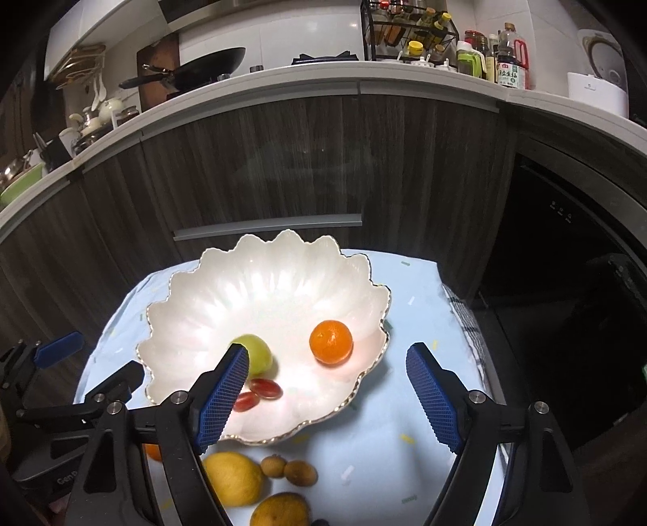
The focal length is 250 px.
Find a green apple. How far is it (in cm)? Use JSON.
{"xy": [259, 353], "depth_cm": 23.5}
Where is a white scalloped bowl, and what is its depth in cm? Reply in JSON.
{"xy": [275, 289], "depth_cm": 34.7}
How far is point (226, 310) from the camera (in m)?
0.33
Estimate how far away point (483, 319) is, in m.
0.69
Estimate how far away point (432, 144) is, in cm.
48.4
